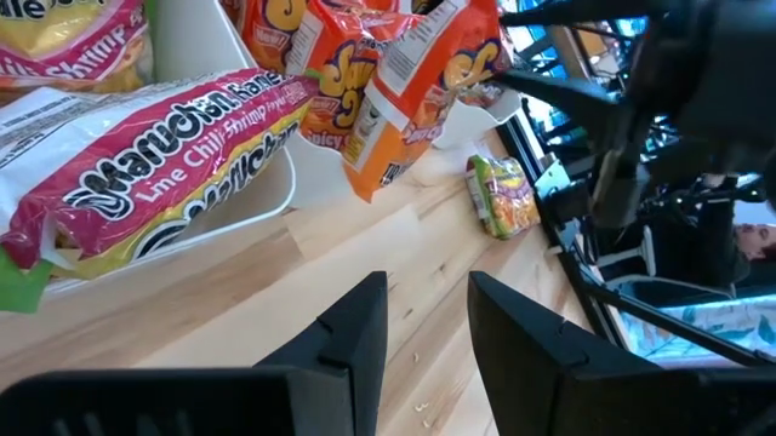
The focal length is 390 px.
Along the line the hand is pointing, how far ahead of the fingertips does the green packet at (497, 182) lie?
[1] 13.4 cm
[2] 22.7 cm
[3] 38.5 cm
3

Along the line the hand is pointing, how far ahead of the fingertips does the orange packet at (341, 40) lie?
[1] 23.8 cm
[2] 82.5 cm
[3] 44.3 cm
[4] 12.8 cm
4

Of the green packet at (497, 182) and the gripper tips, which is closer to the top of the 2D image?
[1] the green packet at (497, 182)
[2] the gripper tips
1

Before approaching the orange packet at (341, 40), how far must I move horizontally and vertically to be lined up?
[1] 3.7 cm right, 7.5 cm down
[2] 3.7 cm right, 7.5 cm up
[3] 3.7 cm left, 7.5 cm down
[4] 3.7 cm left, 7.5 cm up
4

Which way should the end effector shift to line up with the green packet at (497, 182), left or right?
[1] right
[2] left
1

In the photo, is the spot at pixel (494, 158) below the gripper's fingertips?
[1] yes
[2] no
2

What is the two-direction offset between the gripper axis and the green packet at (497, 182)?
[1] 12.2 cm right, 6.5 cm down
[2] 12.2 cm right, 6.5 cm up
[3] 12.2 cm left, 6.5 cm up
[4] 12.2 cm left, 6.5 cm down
1

